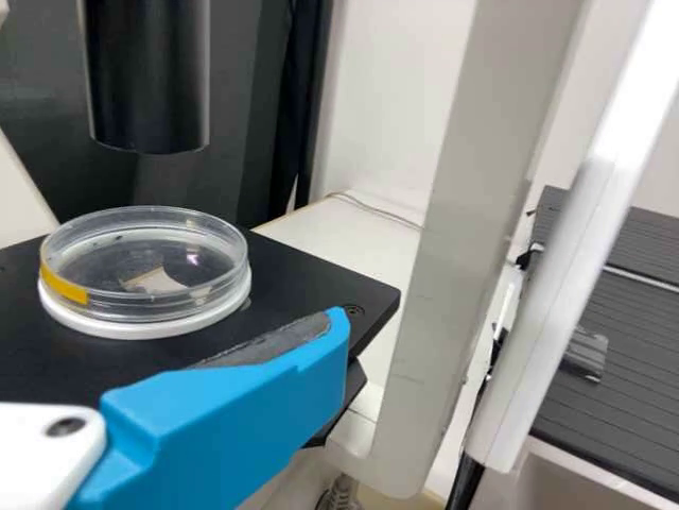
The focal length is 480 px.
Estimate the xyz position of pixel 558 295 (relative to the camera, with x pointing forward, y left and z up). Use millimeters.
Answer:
(178, -81, -15)

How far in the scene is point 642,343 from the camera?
318 mm

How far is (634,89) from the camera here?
0.529ft

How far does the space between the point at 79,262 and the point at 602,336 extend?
1.008 ft

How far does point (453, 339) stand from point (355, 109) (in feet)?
2.938

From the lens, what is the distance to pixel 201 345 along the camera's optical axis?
208 mm

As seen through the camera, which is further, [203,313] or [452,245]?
[203,313]

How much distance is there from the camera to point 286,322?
0.236 meters

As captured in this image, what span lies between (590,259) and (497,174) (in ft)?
0.241

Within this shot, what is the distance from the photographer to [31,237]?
27.4 cm

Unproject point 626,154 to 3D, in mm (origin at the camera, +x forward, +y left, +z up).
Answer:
(165, -99, 34)

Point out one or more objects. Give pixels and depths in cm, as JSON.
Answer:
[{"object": "petri dish", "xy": [171, 308], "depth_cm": 20.8}]

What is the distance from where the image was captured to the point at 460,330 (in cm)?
14.7

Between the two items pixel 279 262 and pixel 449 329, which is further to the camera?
pixel 279 262

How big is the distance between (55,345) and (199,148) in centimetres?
9.8

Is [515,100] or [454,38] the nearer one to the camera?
[515,100]

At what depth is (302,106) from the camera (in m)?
1.014

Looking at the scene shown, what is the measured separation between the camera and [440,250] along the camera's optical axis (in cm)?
14.0
